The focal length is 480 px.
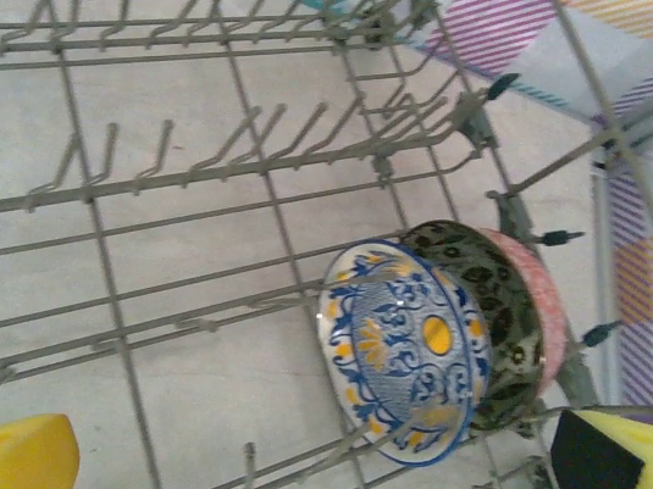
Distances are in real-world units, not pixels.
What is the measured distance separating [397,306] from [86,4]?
318 mm

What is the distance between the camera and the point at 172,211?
0.327 metres

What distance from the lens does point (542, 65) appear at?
0.482 m

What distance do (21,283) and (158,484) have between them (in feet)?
0.473

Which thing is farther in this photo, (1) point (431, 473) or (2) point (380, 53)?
(2) point (380, 53)

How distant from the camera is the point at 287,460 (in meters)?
0.297

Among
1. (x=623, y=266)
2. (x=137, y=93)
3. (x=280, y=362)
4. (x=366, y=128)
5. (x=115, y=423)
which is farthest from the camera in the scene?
(x=623, y=266)

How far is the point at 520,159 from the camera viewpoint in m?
0.458

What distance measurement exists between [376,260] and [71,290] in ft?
0.615

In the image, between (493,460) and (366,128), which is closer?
(493,460)

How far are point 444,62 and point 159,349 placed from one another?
37.0cm

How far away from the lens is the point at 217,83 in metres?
0.373

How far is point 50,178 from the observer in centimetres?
30.7

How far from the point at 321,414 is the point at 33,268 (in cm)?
20.4

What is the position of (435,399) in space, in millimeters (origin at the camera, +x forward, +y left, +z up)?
(282, -64, -91)

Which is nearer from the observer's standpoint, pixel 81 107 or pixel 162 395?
pixel 162 395

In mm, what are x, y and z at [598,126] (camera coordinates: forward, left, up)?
(535, -297, 129)

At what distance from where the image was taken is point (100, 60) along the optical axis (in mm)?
339

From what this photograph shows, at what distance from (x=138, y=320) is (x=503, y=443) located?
0.891 ft

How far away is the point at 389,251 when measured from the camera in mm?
254

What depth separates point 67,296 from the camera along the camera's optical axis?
0.939 feet

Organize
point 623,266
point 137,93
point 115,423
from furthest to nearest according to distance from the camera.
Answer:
point 623,266 > point 137,93 > point 115,423

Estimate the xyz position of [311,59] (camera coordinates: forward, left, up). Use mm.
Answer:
(412, 13, 158)
